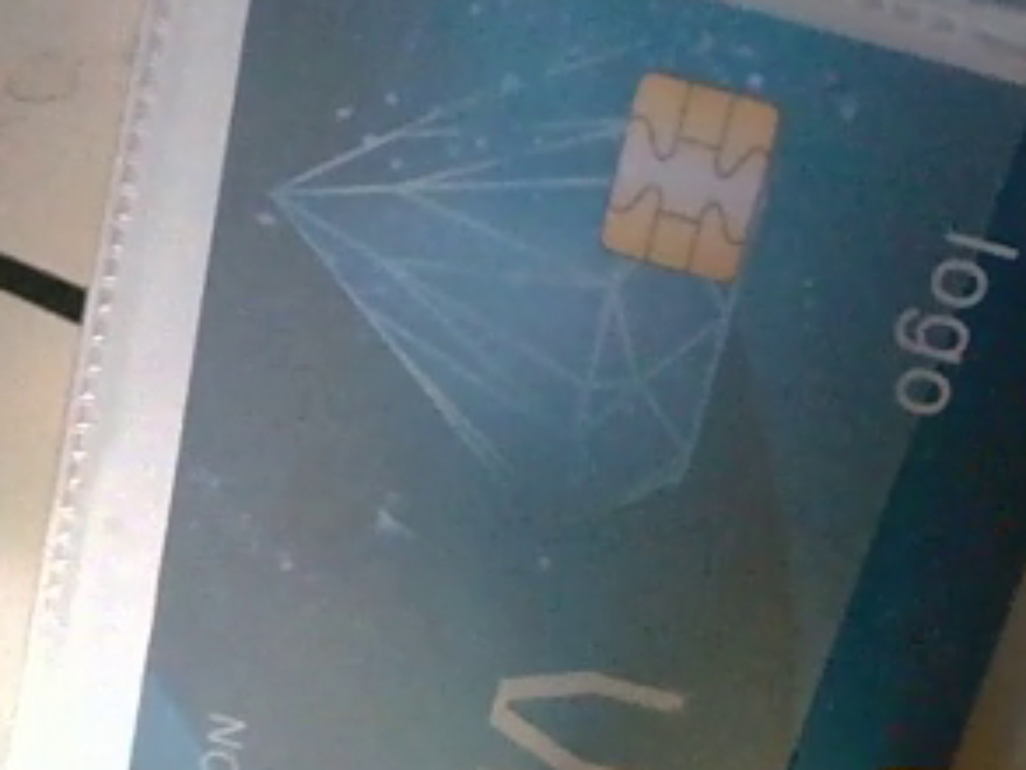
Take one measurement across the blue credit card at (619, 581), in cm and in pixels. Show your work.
Physical size ≈ 5.9 cm
Opposite edges: (179, 459), (979, 681)
Size in pixels = √((979 − 179)² + (681 − 459)²) = 830 px
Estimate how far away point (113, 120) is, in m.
0.132
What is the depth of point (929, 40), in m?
0.080
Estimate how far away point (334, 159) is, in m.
0.093
